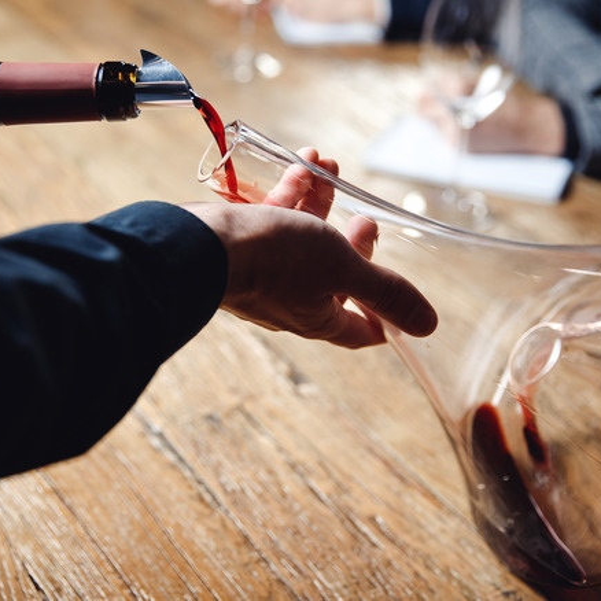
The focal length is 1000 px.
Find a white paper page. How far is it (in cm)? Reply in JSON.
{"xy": [476, 170], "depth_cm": 100.1}
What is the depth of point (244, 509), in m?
0.61
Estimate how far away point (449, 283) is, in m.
0.57
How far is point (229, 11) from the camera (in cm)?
135.8
